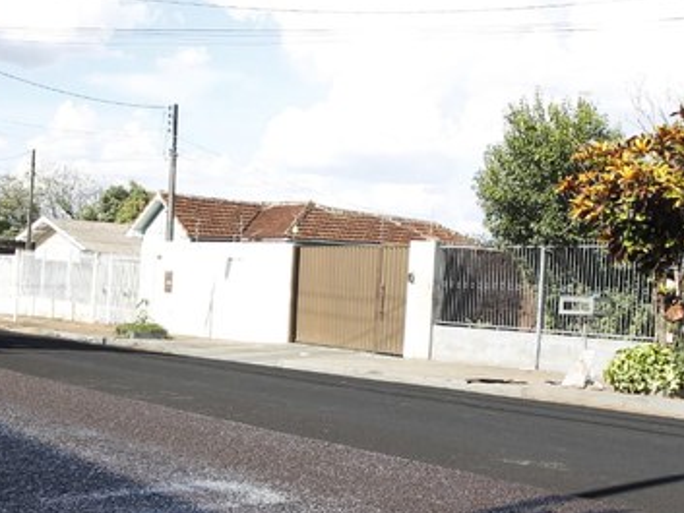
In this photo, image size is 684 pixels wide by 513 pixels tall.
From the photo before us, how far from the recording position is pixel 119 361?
18357 mm

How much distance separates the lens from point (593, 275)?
18.9 m

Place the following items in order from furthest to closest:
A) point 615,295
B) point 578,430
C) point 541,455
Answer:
point 615,295
point 578,430
point 541,455

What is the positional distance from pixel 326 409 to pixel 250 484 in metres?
4.80

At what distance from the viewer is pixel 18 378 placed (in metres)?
14.2

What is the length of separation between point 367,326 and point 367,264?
4.03ft

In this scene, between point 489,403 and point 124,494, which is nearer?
point 124,494

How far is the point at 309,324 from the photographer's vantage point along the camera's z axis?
25.1 meters

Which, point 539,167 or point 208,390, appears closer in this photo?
point 208,390

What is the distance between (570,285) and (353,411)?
7.90m

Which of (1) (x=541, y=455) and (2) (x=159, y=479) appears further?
(1) (x=541, y=455)

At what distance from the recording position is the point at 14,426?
9921mm

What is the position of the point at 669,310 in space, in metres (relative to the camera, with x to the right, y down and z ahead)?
(2.01, 0.34, 7.37)

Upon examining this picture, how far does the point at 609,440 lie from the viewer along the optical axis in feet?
35.2

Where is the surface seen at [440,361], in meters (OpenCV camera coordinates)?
(1.77, 1.89, 21.29)

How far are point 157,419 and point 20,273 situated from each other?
26.8 m

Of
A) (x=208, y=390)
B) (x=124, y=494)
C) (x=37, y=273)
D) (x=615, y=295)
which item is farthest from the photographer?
(x=37, y=273)

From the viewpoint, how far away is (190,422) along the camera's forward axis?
10.6 m

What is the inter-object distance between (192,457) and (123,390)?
196 inches

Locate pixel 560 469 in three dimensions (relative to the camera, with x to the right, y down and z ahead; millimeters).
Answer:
(1611, 1574, 8747)

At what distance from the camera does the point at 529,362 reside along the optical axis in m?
19.9

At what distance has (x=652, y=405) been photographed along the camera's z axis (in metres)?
14.7

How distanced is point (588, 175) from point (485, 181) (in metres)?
6.52
